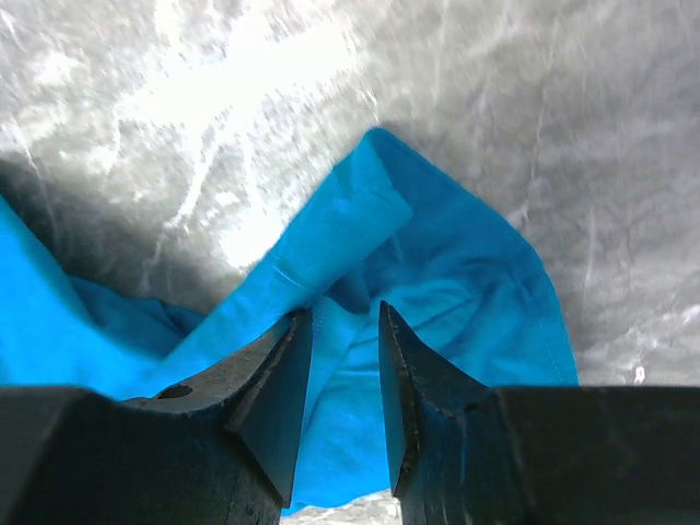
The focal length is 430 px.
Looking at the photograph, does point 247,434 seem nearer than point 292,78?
Yes

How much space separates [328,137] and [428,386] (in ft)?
0.32

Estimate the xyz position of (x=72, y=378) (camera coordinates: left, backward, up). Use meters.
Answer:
(0.115, -0.171, -0.048)

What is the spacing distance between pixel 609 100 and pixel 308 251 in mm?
104

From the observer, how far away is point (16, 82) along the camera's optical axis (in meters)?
0.16

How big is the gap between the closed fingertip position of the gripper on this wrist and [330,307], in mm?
16

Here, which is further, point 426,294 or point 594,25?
point 426,294

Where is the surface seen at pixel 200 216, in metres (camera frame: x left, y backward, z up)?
(0.064, -0.173, 0.018)

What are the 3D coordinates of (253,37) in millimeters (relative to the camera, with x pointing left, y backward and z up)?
(34, -136, 71)

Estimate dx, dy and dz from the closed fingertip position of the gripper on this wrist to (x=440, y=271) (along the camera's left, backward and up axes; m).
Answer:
(-0.035, -0.008, 0.014)

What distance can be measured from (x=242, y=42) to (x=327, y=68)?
0.03 metres

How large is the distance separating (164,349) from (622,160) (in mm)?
180

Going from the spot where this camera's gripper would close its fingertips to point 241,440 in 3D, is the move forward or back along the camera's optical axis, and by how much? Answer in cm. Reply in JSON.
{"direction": "back", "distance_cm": 8.2}

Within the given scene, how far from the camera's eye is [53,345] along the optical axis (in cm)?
16.4

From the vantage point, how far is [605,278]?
0.15 metres

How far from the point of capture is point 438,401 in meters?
0.07

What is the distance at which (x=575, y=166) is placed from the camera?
0.14m

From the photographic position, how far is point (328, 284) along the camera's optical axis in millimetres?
156

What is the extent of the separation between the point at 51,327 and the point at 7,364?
3.5 cm

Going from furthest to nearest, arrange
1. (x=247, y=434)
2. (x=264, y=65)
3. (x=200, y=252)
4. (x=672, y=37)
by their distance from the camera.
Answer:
(x=200, y=252) → (x=264, y=65) → (x=672, y=37) → (x=247, y=434)

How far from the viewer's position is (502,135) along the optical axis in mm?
135

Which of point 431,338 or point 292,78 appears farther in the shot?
point 431,338

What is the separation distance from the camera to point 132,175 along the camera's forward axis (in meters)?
0.17

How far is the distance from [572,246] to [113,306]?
0.18m

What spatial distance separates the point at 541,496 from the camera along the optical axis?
0.095 feet

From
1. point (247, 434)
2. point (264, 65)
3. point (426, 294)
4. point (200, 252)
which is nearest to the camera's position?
point (247, 434)

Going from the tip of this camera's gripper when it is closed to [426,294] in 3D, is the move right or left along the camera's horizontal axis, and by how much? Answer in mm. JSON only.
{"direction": "right", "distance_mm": 30}
